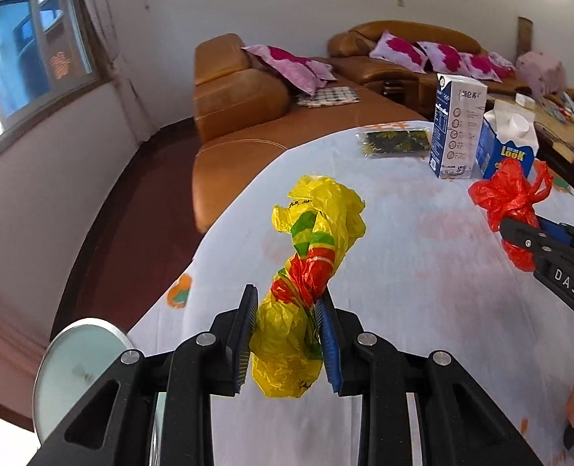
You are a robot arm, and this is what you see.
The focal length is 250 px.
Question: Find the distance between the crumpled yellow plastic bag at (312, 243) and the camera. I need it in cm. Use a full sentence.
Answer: In camera coordinates, the crumpled yellow plastic bag at (312, 243) has a depth of 10.8 centimetres.

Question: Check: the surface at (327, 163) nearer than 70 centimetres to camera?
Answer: yes

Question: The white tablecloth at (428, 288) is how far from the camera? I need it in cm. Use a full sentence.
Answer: The white tablecloth at (428, 288) appears at a camera distance of 18.3 centimetres.

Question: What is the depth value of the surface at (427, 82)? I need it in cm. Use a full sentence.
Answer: The estimated depth of the surface at (427, 82) from the camera is 147.9 centimetres.

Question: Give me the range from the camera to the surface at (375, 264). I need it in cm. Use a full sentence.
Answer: Looking through the camera, the surface at (375, 264) is about 20.8 centimetres away.

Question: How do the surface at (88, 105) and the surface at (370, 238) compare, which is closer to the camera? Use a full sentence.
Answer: Between the surface at (370, 238) and the surface at (88, 105), the nearer to the camera turns out to be the surface at (370, 238).

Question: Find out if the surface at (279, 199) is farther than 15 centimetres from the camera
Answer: yes

